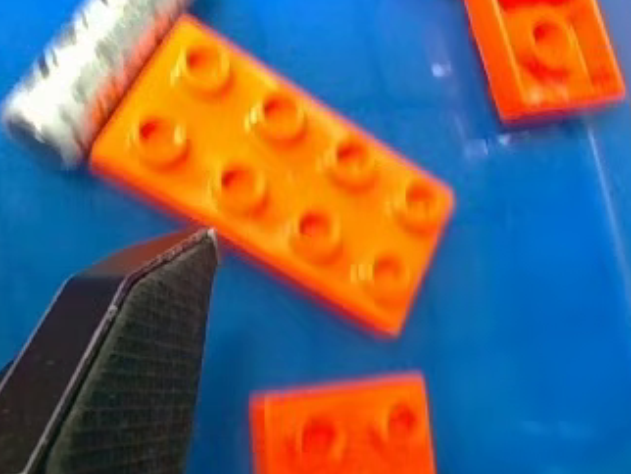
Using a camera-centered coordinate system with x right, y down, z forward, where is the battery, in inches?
(-1.7, -1.1, 5.0)
